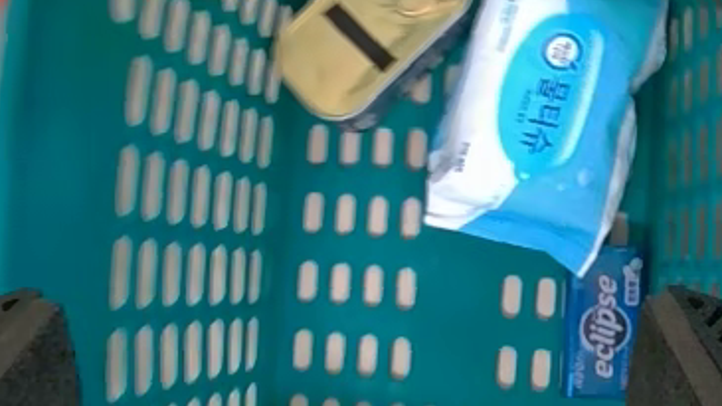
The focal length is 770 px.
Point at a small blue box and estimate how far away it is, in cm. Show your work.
Location: (604, 333)
Endpoints: (601, 396), (606, 245)
Size in the image = sqrt((606 - 601)^2 + (396 - 245)^2) = 151 px
Actual size ≈ 7.3 cm
Distance from the camera = focal length * actual size / size in the image = 770 * 7.3 / 151 = 37.2 cm
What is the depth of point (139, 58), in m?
0.287
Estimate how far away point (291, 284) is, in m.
0.421
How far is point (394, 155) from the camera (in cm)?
41.8
